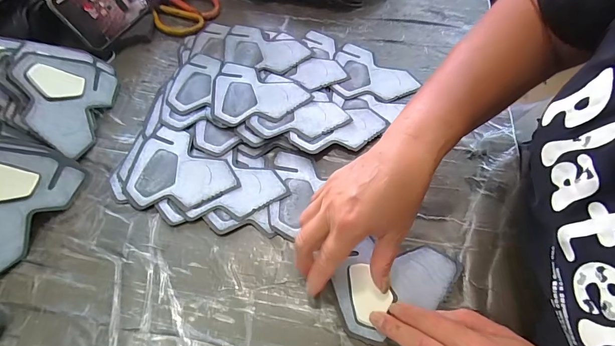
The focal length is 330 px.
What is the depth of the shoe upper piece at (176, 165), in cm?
38.3
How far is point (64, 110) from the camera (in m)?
0.389
